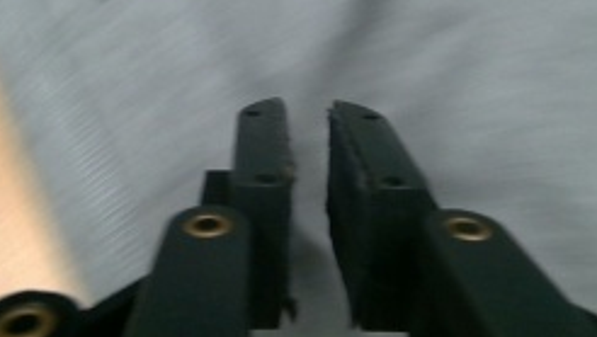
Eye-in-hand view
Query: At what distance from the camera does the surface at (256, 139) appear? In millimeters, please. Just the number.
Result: 92
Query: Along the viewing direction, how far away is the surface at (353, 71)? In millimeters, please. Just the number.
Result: 151
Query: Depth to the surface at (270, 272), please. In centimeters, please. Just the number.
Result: 7.9
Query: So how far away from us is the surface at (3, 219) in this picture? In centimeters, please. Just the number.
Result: 13.6
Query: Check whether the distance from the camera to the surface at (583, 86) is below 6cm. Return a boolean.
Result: False
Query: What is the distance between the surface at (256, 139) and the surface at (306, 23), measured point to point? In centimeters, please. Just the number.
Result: 7.4
